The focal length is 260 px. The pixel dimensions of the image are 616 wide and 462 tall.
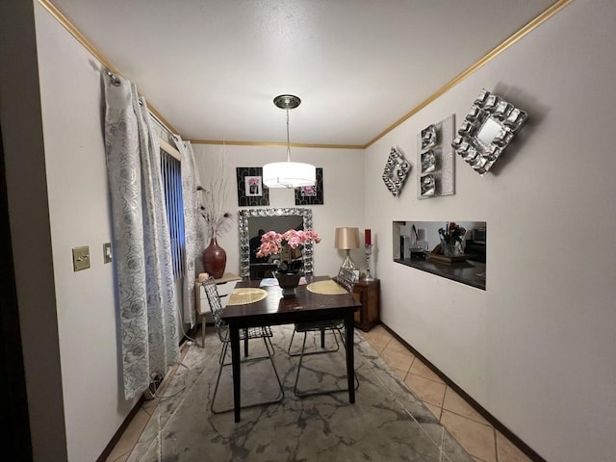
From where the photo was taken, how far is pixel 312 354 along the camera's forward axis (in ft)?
8.71

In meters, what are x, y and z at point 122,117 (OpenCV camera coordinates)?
(-1.17, -0.71, 1.62)

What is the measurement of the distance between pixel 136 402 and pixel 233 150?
285 cm

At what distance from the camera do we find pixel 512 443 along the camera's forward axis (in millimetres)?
1562

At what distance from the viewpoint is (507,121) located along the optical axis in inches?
58.2

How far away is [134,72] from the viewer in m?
1.79

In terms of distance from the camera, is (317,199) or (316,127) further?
(317,199)

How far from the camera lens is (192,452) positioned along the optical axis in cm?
155

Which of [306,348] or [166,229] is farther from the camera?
[306,348]

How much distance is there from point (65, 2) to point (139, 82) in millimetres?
727

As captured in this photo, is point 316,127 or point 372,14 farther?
point 316,127

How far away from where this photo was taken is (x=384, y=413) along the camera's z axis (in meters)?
1.83

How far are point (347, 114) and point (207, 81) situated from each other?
1.34 meters

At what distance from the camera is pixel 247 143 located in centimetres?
350

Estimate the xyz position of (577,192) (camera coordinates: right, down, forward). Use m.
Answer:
(1.29, -0.18, 1.23)

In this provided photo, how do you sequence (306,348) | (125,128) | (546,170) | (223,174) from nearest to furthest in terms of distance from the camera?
1. (546,170)
2. (125,128)
3. (306,348)
4. (223,174)

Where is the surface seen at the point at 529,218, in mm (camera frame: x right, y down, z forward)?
(1252, -68, 1455)

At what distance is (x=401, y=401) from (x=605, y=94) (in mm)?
2132

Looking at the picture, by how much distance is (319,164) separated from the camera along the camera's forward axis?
12.1 ft

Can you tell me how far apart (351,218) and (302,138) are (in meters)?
1.33

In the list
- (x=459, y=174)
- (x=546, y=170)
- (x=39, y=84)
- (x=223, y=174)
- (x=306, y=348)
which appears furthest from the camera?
(x=223, y=174)

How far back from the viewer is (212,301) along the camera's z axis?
2008mm

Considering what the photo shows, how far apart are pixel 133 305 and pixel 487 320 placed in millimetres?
2350
